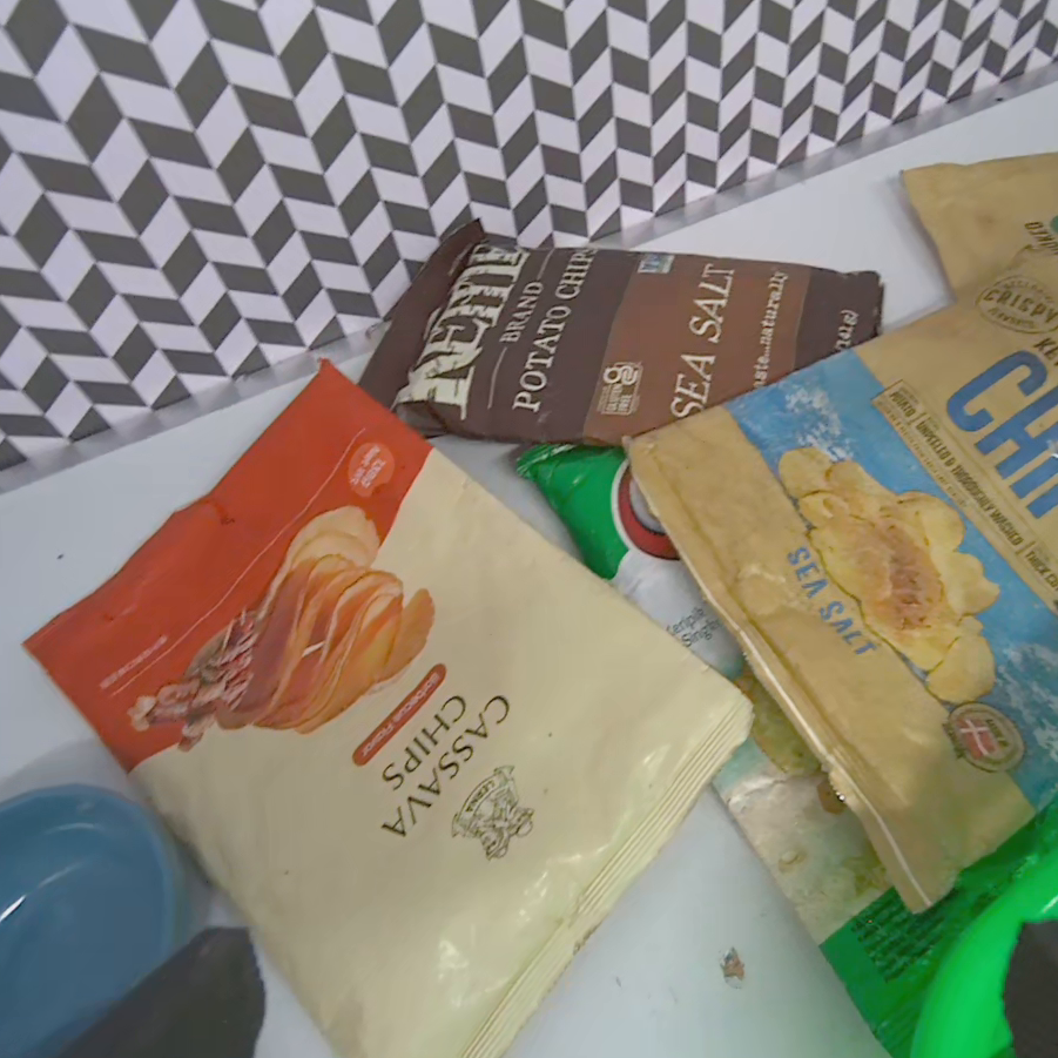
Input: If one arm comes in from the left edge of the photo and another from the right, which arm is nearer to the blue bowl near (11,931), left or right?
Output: left
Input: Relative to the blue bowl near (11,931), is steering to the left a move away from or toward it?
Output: toward
